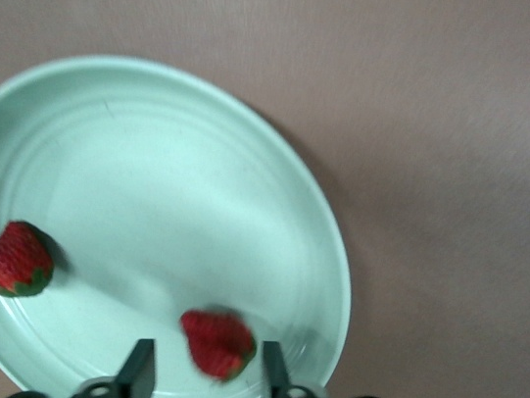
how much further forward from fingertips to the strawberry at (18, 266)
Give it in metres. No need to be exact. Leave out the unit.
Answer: 0.02
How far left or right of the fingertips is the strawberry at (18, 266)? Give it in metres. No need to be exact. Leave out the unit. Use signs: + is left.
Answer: 0.09
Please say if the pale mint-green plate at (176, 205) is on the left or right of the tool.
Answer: left
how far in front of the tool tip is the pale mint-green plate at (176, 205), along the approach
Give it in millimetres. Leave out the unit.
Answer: 18
